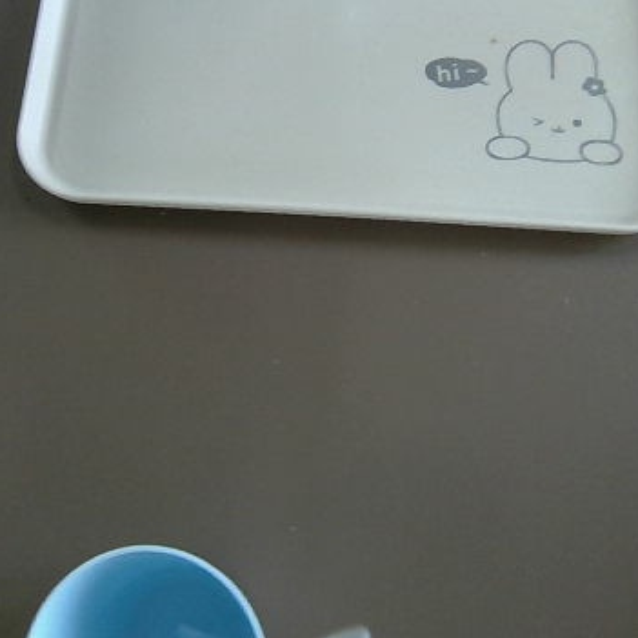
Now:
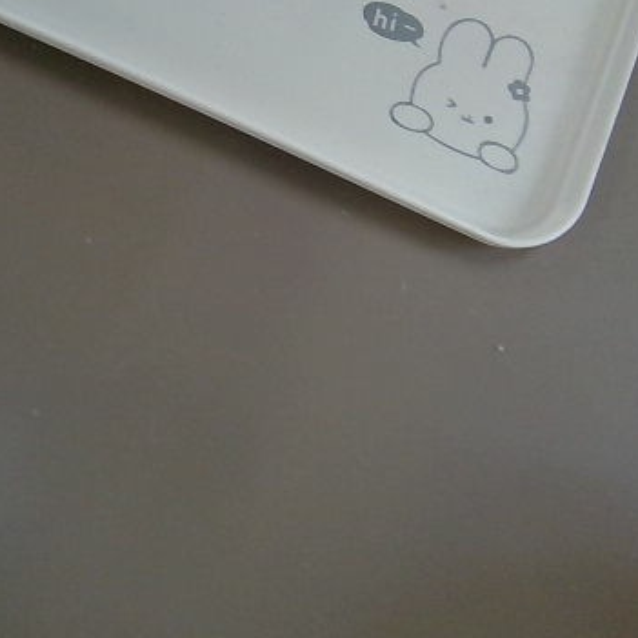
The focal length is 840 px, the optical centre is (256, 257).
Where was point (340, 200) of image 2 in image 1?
[475, 244]
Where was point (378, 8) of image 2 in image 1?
[438, 64]
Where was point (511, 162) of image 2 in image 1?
[615, 152]
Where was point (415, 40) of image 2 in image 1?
[482, 80]
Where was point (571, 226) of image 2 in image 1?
out of view
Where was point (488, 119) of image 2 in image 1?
[576, 122]
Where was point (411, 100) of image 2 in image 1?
[501, 133]
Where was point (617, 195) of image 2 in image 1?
out of view
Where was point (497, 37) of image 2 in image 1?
[553, 47]
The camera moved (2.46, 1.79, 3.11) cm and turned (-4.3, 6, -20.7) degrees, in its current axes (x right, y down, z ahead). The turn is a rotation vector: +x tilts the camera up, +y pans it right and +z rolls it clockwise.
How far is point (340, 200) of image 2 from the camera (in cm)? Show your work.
Same point in image 1: (475, 244)
Lens distortion: small
With the camera's turn undone = (475, 244) rotated by (4.3, -6, 20.7) degrees = (387, 244)
Disparity in x = 387 - 340 = 47 px
Pixels from centre = 387 - 256 = 131 px
Depth = (focal length * move right - pixels from centre * move ahead) / disparity = (840 * 2.46 - 131 * 3.11) / 47 = (2066.4 - 407.41) / 47 = 1658.99 / 47 = 35.3 cm
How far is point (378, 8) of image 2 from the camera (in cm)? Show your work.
Same point in image 1: (438, 64)
Lens distortion: small
With the camera's turn undone = (438, 64) rotated by (4.3, -6, 20.7) degrees = (419, 64)
Disparity in y = 64 - 8 = 56 px
Pixels from centre = 64 - 257 = -193 px
Depth = (focal length * move down - pixels from centre * move ahead) / disparity = (840 * 1.79 - (-193) * 3.11) / 56 = (1503.6 - (-600.23)) / 56 = 2103.83 / 56 = 37.6 cm
